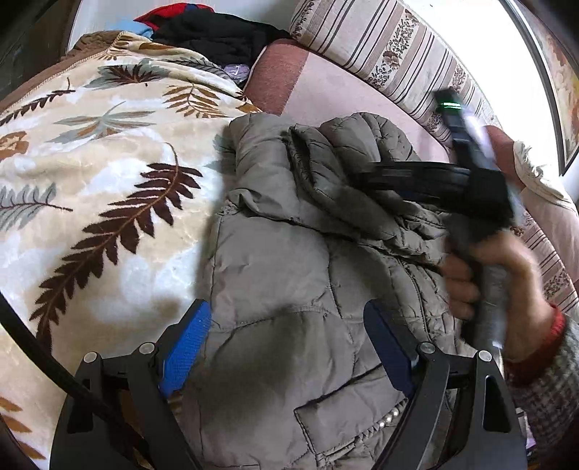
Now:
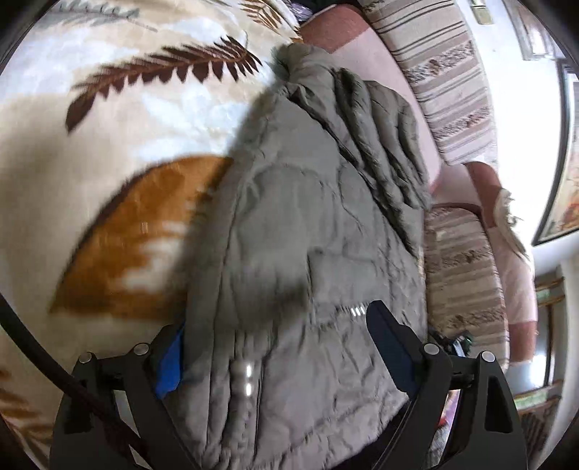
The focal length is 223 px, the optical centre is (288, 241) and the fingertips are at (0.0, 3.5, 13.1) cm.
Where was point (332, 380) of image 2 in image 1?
out of view
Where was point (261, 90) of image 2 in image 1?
[208, 213]
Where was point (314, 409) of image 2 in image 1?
out of view
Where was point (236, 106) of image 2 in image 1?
[181, 256]
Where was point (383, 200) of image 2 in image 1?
[400, 252]
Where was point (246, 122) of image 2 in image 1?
[200, 269]
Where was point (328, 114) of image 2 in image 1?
[286, 209]
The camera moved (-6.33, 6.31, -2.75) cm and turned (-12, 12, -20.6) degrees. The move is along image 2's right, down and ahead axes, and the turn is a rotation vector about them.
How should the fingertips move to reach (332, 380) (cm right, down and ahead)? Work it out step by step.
Same point in image 1: out of view, so can't triangulate
Estimated depth ≈ 14.0 cm
Right of the camera ≈ 3.3 cm
Down from the camera ≈ 10.3 cm
From the fingertips = (right, down, depth) − fingertips = (3.3, 10.3, 14.0) − (0.0, 3.5, 13.1) = (3.3, 6.8, 0.9) cm
If I closed now, would that point be between the fingertips? no
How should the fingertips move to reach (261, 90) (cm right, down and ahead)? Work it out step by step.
Same point in image 1: (208, 213)
Lens distortion: noticeable, but triangulation still works here
Without the rotation = (208, 213) rotated by (12, -12, 20.6) degrees = (171, 118)
Disparity in x = 171 − 261 = -90 px
Pixels from centre = 171 − 288 = -117 px
Depth = (focal length × move right − pixels from centre × move ahead) / disparity = (223 × (-6.33) − (-117) × (-2.75)) / (-90) = (-1411.59 − 321.75) / (-90) = -1733.34 / (-90) = 19.3 cm
Right of the camera ≈ -2.7 cm
Down from the camera ≈ -15.8 cm
From the fingertips = (right, down, depth) − fingertips = (-2.7, -15.8, 19.3) − (0.0, 3.5, 13.1) = (-2.7, -19.3, 6.2) cm
If I closed now, would that point be between the fingertips? no
